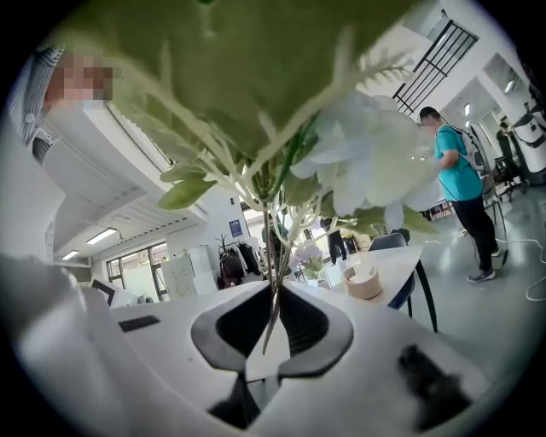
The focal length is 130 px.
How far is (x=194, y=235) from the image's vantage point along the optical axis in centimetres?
344.4

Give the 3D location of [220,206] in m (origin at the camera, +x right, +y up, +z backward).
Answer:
(-1.704, 0.376, -3.906)

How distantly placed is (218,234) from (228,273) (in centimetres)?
135.7

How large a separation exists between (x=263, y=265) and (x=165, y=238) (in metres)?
3.139

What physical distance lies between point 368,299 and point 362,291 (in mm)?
48

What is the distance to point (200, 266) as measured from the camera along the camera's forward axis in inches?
112.81

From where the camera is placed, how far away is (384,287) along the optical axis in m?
0.429

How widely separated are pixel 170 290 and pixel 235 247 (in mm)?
2155

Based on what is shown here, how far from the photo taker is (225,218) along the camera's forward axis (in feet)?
12.513

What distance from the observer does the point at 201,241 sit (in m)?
3.421

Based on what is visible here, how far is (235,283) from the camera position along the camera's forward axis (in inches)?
102.60

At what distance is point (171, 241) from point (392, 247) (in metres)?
4.742

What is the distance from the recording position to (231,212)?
3.924 m

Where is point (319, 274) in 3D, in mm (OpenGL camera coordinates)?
(204, -255, -535)

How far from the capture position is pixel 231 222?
3813mm

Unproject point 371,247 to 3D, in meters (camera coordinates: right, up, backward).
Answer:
(0.895, -0.276, -1.004)

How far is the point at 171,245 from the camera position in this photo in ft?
10.559
